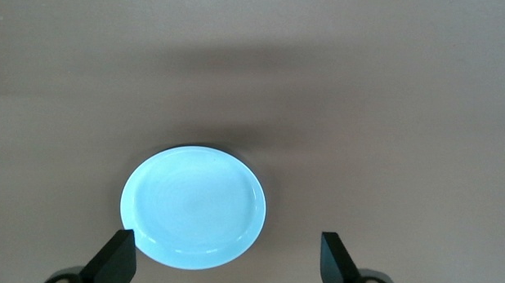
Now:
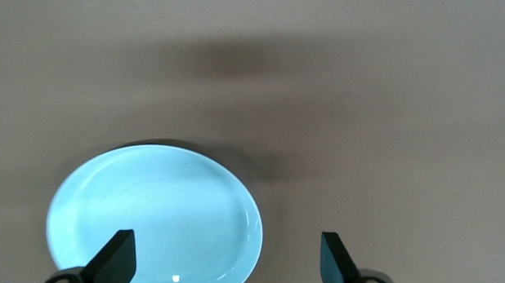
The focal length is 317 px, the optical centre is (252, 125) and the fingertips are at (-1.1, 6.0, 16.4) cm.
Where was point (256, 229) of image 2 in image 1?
[261, 204]
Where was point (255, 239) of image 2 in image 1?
[260, 211]
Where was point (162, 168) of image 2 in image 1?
[193, 162]
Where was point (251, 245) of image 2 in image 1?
[258, 215]
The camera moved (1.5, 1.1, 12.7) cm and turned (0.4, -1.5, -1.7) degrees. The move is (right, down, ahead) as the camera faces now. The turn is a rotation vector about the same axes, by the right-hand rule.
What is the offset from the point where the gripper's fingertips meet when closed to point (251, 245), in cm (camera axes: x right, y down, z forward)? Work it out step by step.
Same point in image 1: (258, 215)
Lens distortion: small
With the camera's turn undone = (258, 215) rotated by (-0.4, 1.5, 1.7) degrees = (264, 218)
Parallax in y = 218 − 245 = -27 px
Pixels from centre = 218 − 125 = 93 px
Depth = (focal length × move down − pixels from centre × move ahead) / parallax = (317 × 1.1 − 93 × 12.7) / (-27) = (348.7 − 1181.1) / (-27) = -832.4 / (-27) = 30.8 cm
Right of the camera = (x − centre x) × depth / focal length = (251 − 252) × 30.8 / 317 = -0.1 cm
Down from the camera = (y − centre y) × depth / focal length = (245 − 125) × 30.8 / 317 = 11.7 cm
Offset = (right, down, depth) − fingertips = (-0.1, 11.7, 30.8) − (-1.1, 6.0, 16.4) = (1.0, 5.7, 14.4) cm
Between the fingers? no
